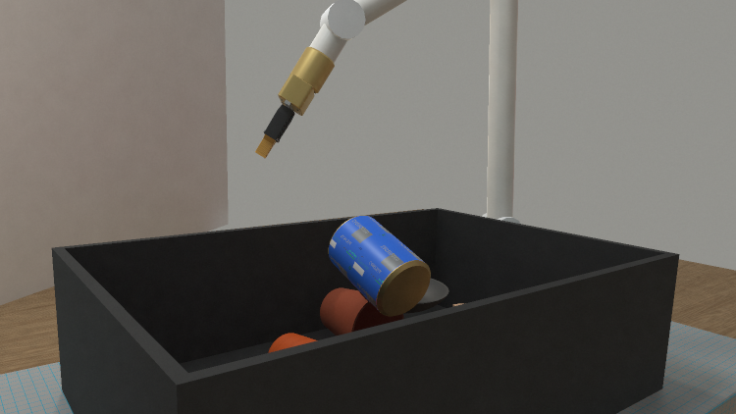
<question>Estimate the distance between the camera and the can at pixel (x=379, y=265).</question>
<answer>24.1 in</answer>
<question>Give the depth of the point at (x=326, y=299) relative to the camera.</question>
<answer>31.3 in</answer>
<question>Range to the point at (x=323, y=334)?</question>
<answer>33.0 in</answer>
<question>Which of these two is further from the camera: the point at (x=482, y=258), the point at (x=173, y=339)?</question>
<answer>The point at (x=482, y=258)</answer>
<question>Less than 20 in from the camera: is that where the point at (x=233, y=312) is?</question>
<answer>No</answer>
